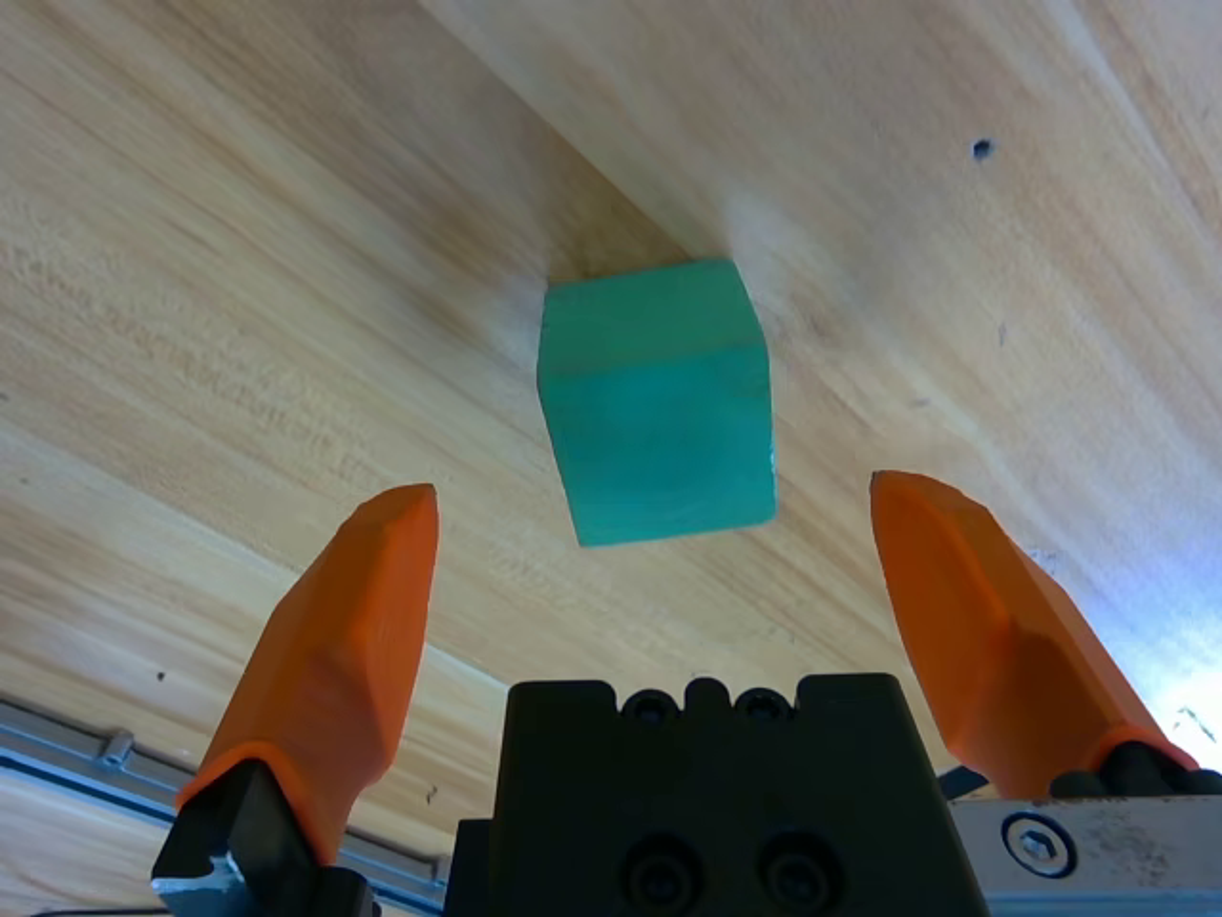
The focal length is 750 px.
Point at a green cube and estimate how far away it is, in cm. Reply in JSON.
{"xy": [655, 396], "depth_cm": 13.1}
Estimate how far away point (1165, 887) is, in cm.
6.6
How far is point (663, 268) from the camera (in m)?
0.159
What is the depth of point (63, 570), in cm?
21.0
